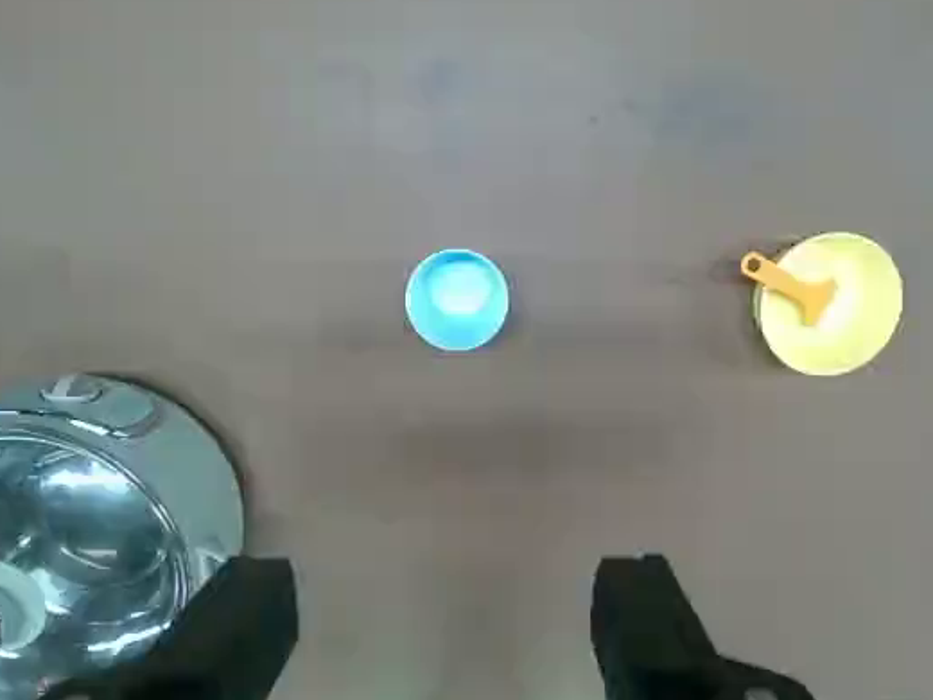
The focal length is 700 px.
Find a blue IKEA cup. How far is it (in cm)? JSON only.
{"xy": [456, 300], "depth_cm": 59.1}
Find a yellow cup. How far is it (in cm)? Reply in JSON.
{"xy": [837, 306], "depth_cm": 60.5}
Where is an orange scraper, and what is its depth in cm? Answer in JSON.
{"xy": [790, 284], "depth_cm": 57.2}
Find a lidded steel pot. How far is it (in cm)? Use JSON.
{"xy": [61, 533], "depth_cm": 58.9}
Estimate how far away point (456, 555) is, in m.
0.656
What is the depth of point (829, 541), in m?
0.663
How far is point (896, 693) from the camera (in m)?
0.705
